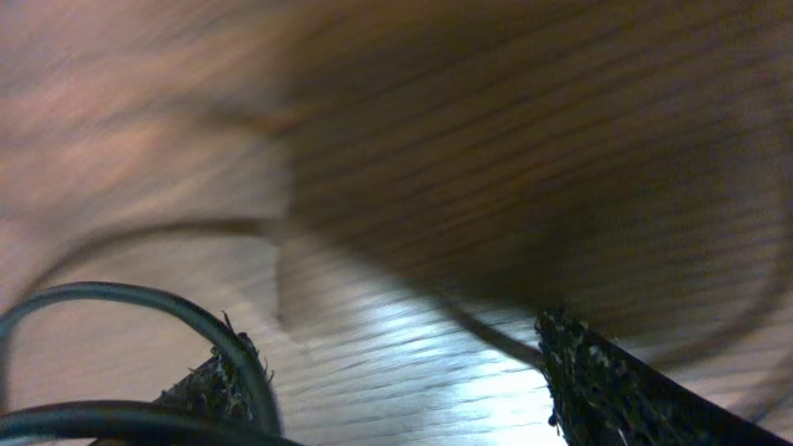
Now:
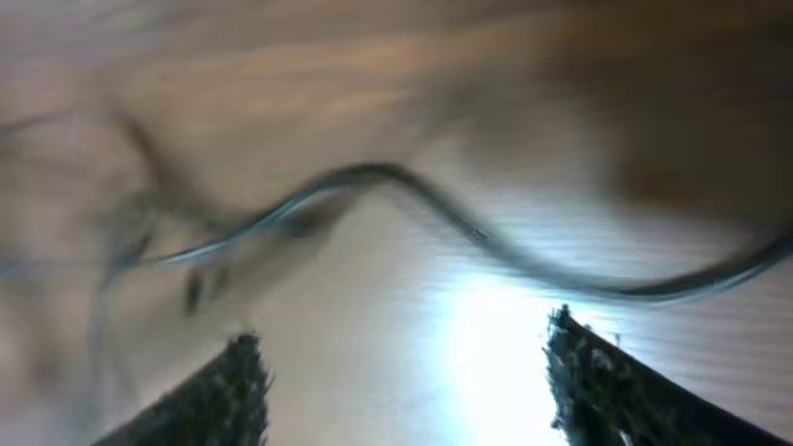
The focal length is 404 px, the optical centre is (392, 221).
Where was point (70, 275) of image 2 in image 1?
out of view
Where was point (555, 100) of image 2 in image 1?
[526, 71]
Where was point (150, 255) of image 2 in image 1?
out of view
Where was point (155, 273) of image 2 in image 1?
out of view
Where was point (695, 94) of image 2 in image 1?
[721, 20]
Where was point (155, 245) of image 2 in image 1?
out of view
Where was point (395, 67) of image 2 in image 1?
[265, 73]
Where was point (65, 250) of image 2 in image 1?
out of view
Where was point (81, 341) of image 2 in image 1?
out of view
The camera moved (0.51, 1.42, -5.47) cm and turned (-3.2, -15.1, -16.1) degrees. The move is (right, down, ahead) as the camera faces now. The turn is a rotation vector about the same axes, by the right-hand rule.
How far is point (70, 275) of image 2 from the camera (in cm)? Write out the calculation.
In image 1: out of view, so can't triangulate
Depth: about 32.8 cm
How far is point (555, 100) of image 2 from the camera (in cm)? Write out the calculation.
In image 1: (526, 71)
Lens distortion: small
Without the rotation = (526, 71) rotated by (3.2, 15.1, 16.1) degrees = (712, 87)
Parallax in x = 712 - 555 = 157 px
Pixels from centre = 712 - 392 = 320 px
Depth = (focal length * move right - pixels from centre * move ahead) / parallax = (404 * 0.51 - 320 * (-5.47)) / 157 = (206.04 - (-1750.4)) / 157 = 1956.44 / 157 = 12.5 cm
